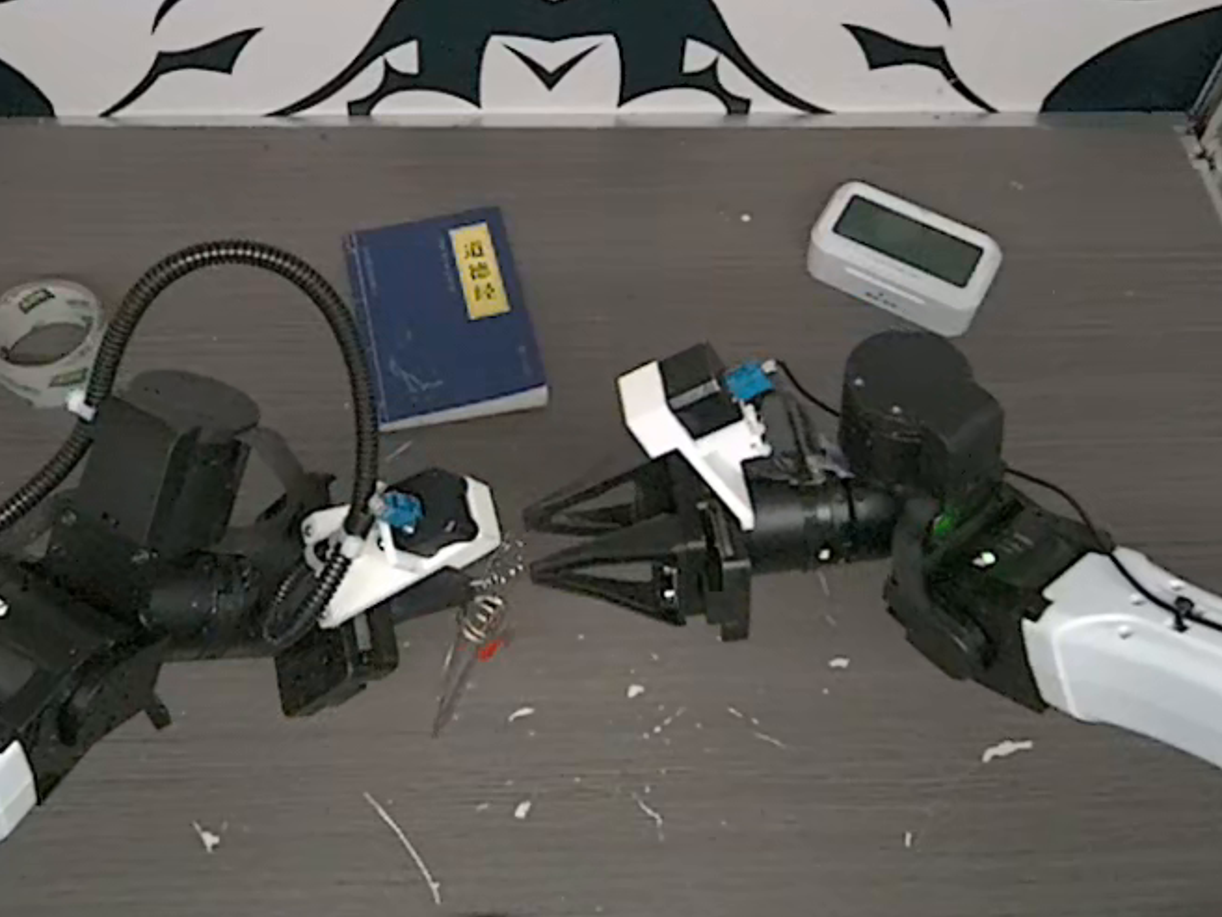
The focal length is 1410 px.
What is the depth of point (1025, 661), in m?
0.61
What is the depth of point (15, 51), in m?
1.21
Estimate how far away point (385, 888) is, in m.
0.84
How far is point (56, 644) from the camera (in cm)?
53.0
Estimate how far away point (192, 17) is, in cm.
118.1
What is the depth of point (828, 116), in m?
1.28
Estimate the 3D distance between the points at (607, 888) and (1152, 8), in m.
0.83
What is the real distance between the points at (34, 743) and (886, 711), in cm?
58.5
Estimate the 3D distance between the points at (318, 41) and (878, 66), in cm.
48.8
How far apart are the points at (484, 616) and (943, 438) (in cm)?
25.7
